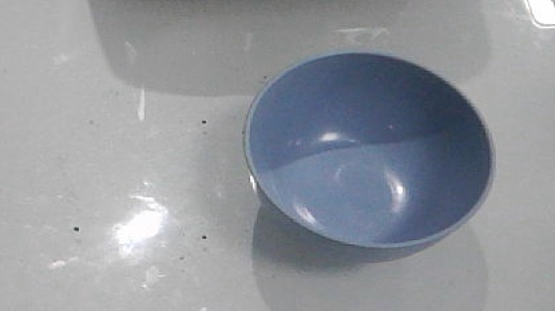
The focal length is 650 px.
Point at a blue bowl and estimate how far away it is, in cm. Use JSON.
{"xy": [368, 148], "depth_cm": 41.6}
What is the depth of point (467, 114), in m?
0.37
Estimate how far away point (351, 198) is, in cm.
40.3
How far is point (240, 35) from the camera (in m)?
0.47
